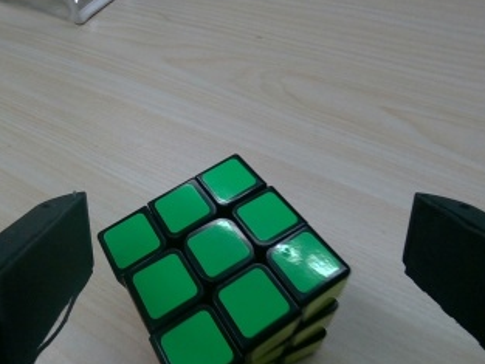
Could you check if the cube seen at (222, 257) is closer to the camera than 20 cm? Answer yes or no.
yes

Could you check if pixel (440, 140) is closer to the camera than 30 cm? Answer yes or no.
yes

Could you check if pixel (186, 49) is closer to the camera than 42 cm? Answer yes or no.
yes

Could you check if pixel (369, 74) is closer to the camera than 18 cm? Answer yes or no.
no

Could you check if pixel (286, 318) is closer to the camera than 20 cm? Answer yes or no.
yes

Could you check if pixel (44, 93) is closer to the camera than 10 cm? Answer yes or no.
no

